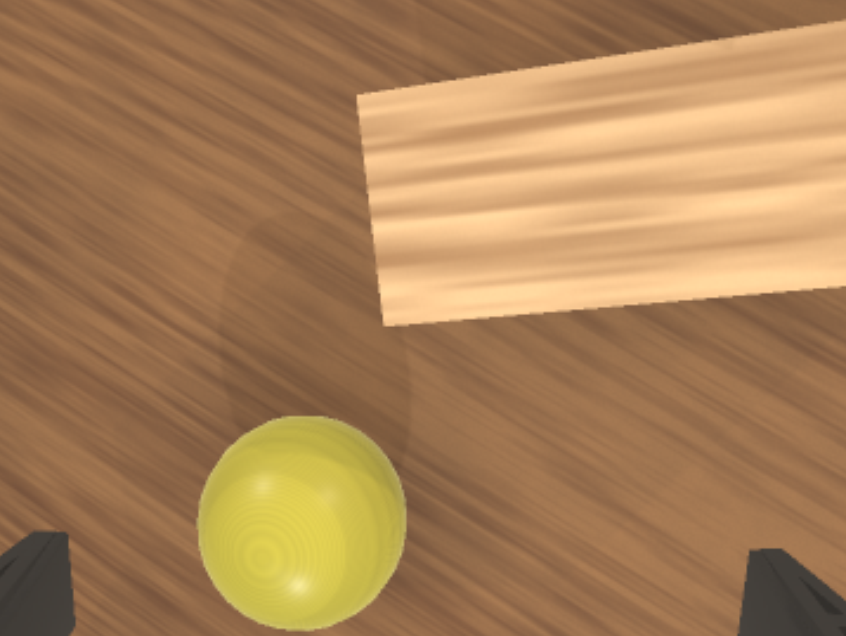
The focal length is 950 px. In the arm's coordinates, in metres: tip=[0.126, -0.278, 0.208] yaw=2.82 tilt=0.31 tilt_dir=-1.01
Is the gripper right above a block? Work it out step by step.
Block: pixel (712, 169)
Spot straight below the gripper: (532, 382)
Gap right in the image ≈ 0.041 m
Gap up in the image ≈ 0.060 m
Image right, in the arm's axes = (cos(yaw), sin(yaw)) = (cos(2.82), sin(2.82)) = (-0.949, 0.316)
Image up, in the arm's axes = (-sin(yaw), cos(yaw)) = (-0.316, -0.949)
Move = gap right * image right + gap up * image up = 0.041 * (-0.949, 0.316) + 0.060 * (-0.316, -0.949) = (-0.058, -0.044) m
New position = tip + move = (0.126, -0.278) + (-0.058, -0.044) = (0.068, -0.322) m
Distance to move = sqrt((-0.058)^2 + (-0.044)^2) = 0.073 m
Lined up (within 0.02 m)? 0.073 >= 0.02, so no
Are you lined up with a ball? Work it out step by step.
Ball: pixel (301, 523)
Spot straight below the gripper: (532, 382)
Gap right in the image ≈ -0.050 m
Gap up in the image ≈ -0.028 m
Image right, in the arm's axes = (cos(yaw), sin(yaw)) = (cos(2.82), sin(2.82)) = (-0.949, 0.316)
Image up, in the arm's axes = (-sin(yaw), cos(yaw)) = (-0.316, -0.949)
Move = gap right * image right + gap up * image up = -0.050 * (-0.949, 0.316) + (-0.028) * (-0.316, -0.949) = (0.056, 0.011) m
New position = tip + move = (0.126, -0.278) + (0.056, 0.011) = (0.182, -0.267) m
Distance to move = sqrt(0.056^2 + 0.011^2) = 0.057 m
Lined up (within 0.02 m)? 0.057 >= 0.02, so no
